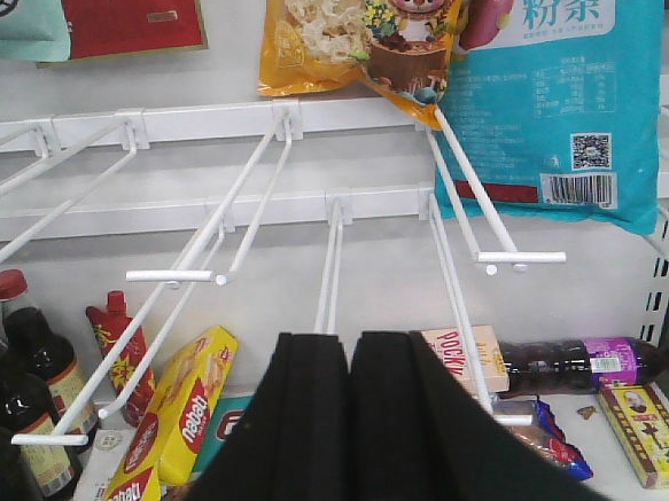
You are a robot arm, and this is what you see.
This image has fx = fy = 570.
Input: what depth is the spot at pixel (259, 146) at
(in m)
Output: Around 0.520 m
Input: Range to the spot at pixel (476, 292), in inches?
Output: Around 26.3 in
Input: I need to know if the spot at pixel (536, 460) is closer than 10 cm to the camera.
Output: Yep
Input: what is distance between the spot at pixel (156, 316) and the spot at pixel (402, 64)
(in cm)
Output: Around 42.1 cm
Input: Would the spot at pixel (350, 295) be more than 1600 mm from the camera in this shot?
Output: Nope
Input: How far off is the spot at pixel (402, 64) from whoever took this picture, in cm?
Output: Around 43.9 cm
